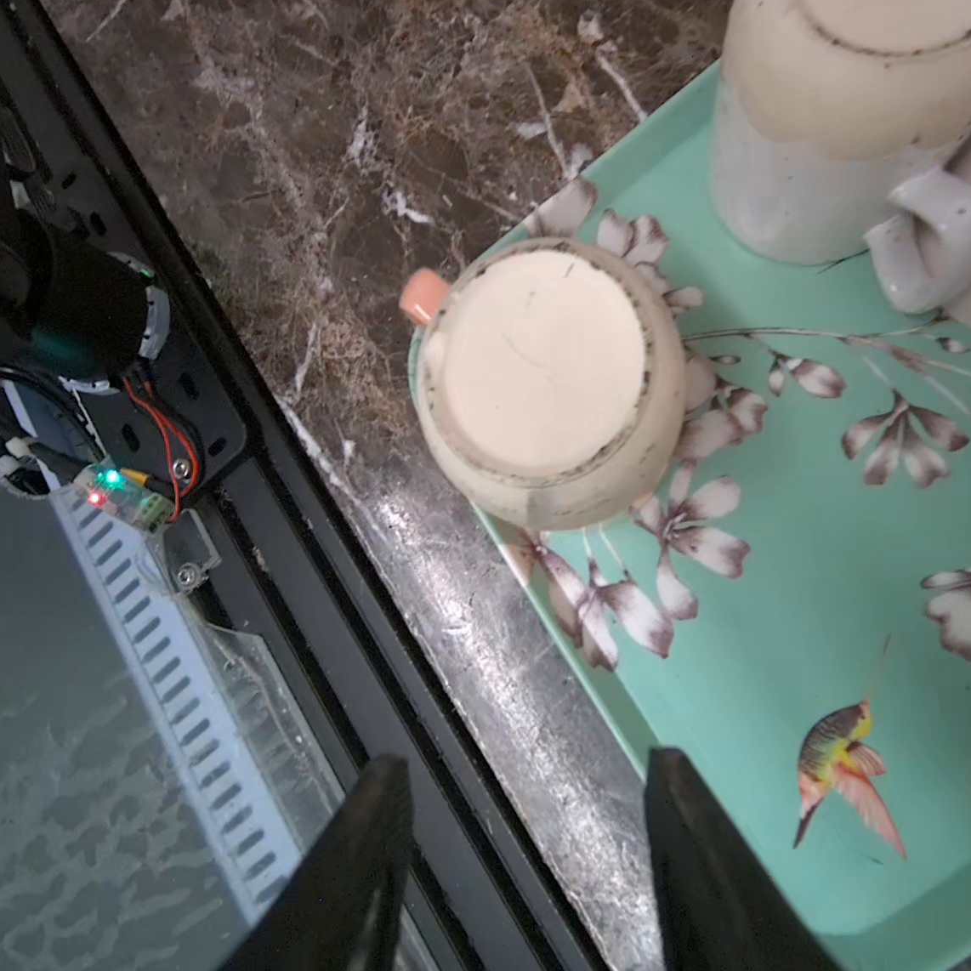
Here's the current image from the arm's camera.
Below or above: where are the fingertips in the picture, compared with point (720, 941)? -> above
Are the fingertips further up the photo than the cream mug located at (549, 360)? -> no
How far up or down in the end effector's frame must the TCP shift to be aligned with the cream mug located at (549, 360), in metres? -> up by 0.037
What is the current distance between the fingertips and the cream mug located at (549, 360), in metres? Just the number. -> 0.106
